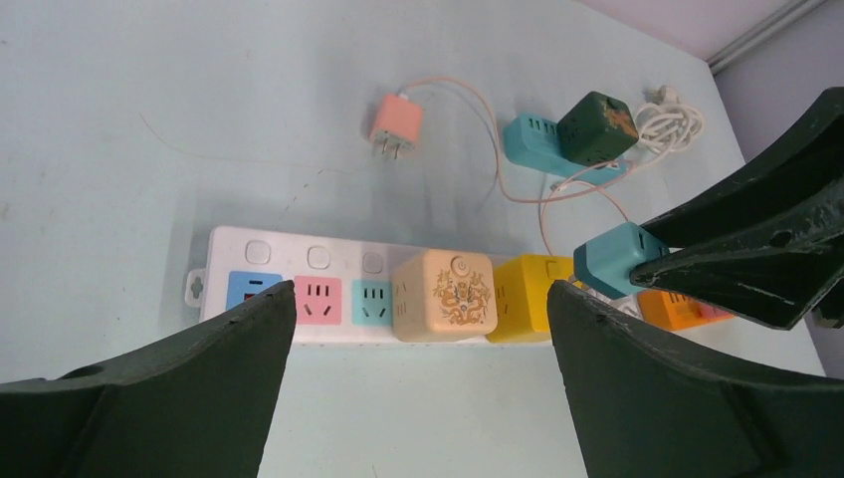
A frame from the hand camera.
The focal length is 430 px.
**Question:** Direction check: does moving the white power strip to the yellow cube adapter mean going left or right in the image?
**Answer:** Right.

**Question:** Should the gripper move to the right or to the left in order to line up with the beige cube plug?
**Answer:** Right.

